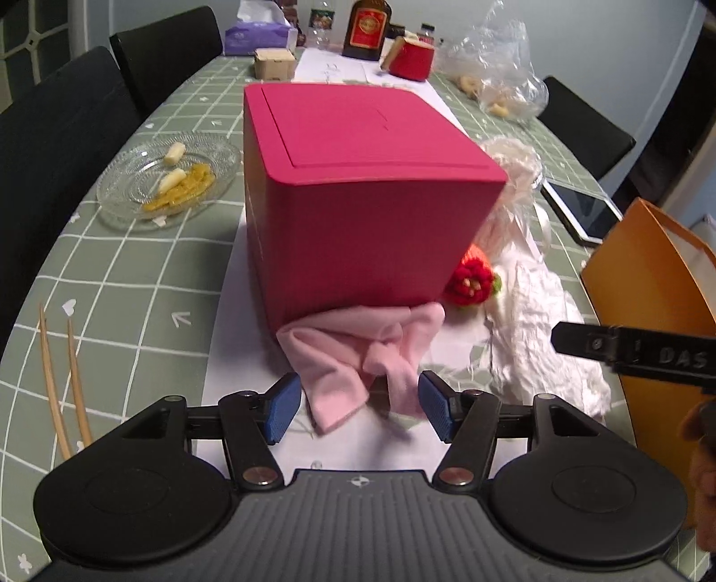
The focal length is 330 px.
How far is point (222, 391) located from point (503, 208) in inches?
9.19

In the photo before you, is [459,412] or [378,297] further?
[378,297]

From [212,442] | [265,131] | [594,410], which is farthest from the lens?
[594,410]

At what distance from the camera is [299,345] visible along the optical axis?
170 millimetres

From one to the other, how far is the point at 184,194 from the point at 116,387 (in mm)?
170

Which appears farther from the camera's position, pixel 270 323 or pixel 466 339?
pixel 466 339

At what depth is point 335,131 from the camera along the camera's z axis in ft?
0.445

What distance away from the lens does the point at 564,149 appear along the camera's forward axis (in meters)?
0.586

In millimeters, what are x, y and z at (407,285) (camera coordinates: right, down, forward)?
(27, -8, 189)

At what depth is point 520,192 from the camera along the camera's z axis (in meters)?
0.225

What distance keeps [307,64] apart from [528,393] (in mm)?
706

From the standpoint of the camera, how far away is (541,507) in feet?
0.147

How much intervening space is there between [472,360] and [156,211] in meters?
0.271

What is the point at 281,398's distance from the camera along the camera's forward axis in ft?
0.364

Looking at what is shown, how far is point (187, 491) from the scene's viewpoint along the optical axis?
49 millimetres

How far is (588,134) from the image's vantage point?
1.899 feet

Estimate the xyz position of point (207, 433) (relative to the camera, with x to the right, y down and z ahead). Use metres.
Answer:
(-0.046, 0.041, 0.088)
